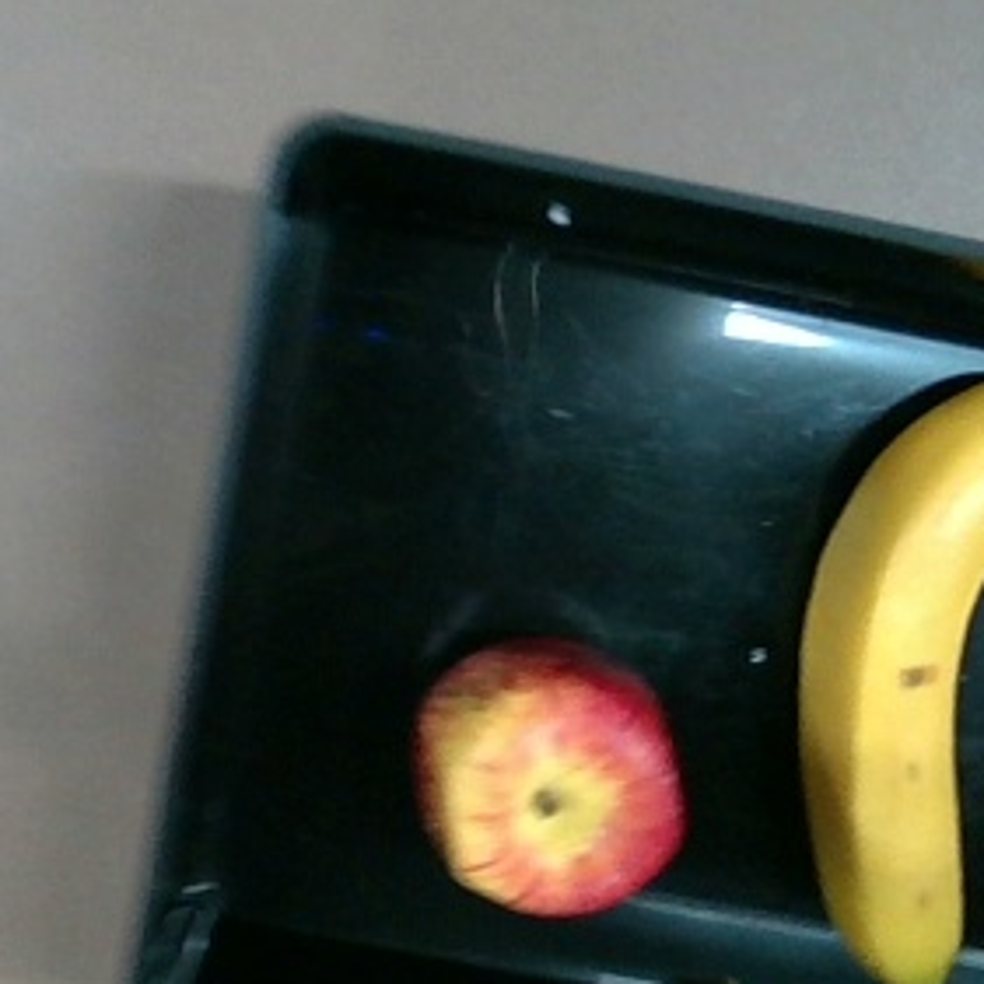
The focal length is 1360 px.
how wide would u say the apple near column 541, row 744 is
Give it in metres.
Just about 0.067 metres.

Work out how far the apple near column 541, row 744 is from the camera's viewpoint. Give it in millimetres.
I'd estimate 345 millimetres.

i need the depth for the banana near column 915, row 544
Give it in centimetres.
Roughly 35.8 centimetres from the viewpoint.

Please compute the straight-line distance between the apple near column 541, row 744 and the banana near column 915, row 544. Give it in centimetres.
Around 11.4 centimetres, point to point.

